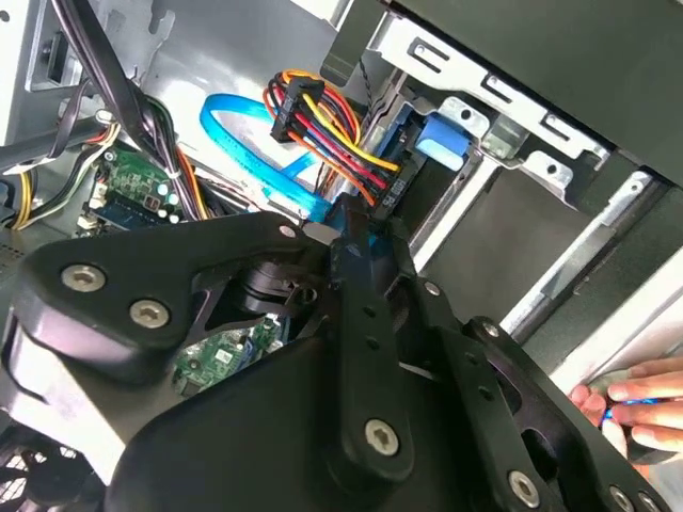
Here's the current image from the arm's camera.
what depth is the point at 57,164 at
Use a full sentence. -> From the lens, the point at 57,164 is about 31 centimeters away.
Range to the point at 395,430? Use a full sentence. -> The point at 395,430 has a depth from the camera of 7 centimeters.
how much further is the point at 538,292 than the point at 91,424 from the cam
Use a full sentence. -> The point at 538,292 sits deeper in the scene than the point at 91,424, by 9 centimeters.
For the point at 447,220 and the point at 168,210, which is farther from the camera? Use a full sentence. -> Of the two, the point at 447,220 and the point at 168,210, the farther is the point at 168,210.
